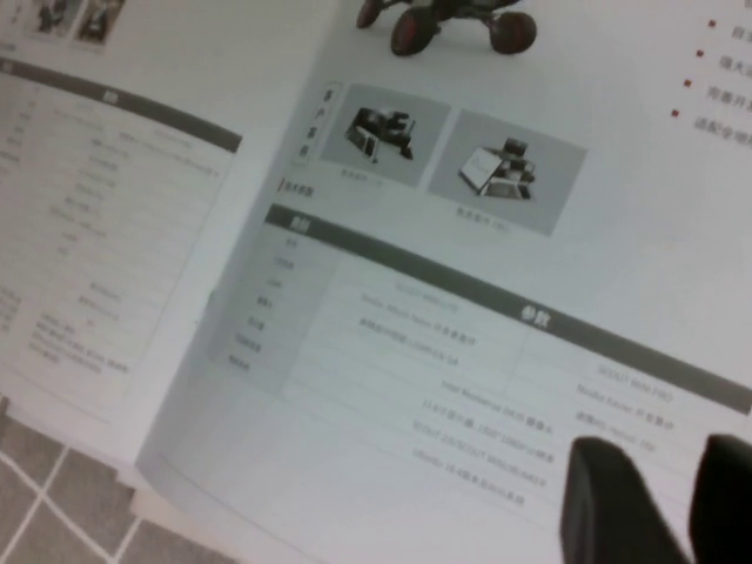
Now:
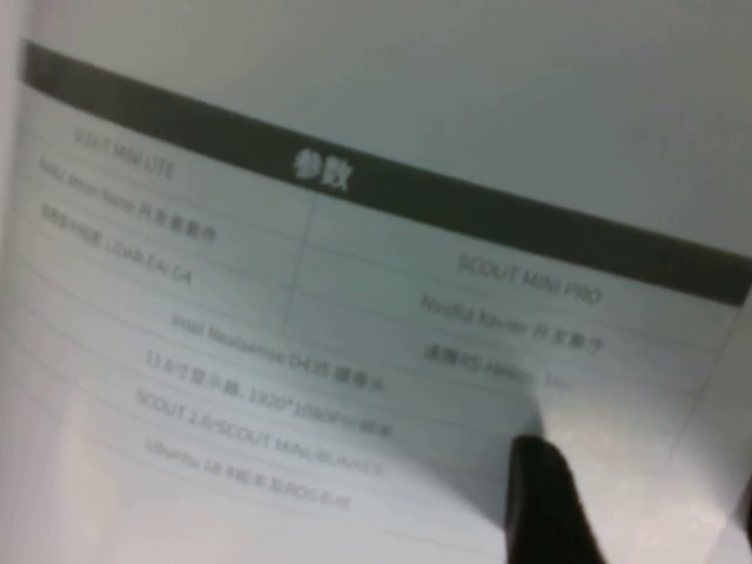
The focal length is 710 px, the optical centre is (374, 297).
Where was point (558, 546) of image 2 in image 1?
on the gripper
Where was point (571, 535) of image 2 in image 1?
on the gripper
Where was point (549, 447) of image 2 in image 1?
on the gripper
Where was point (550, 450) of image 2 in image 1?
on the gripper
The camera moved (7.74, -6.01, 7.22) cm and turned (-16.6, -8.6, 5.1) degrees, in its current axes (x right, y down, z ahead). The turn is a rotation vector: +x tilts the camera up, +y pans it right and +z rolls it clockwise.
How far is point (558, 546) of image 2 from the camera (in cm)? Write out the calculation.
In image 1: it moves with the camera, so can't triangulate
Depth ≈ 8.4 cm
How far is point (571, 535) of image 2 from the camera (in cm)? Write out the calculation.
In image 1: it moves with the camera, so can't triangulate
Depth ≈ 8.6 cm
